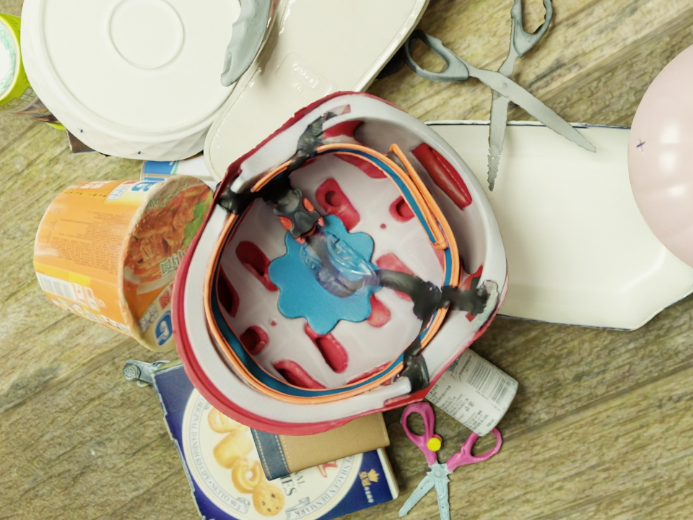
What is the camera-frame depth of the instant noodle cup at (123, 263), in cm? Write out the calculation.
Opposite edges: (37, 228), (199, 228)
True span across the line of sight ≈ 14.2 cm
Span in the image = 199 − 37 = 162 px
Focal length ≈ 660 px
Distance = focal length × true span / span in the image = 660 × 14.2 / 162 = 57.9 cm
